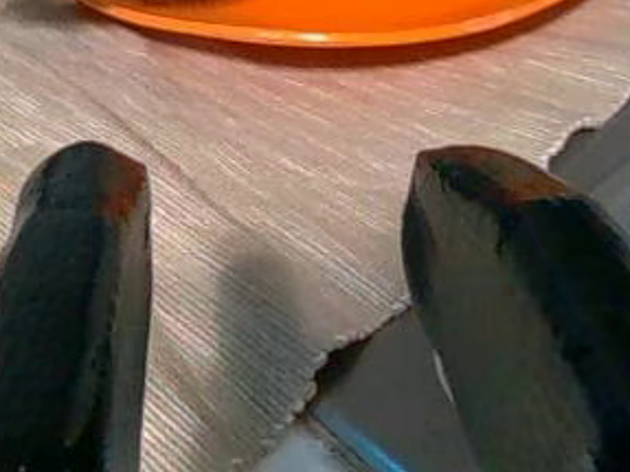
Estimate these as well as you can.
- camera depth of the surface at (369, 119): 22.4 cm
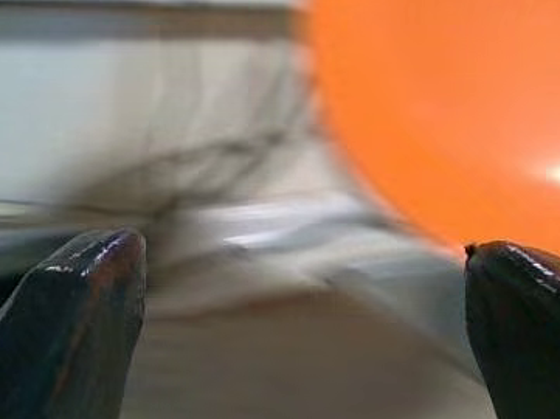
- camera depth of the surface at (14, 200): 45.7 cm
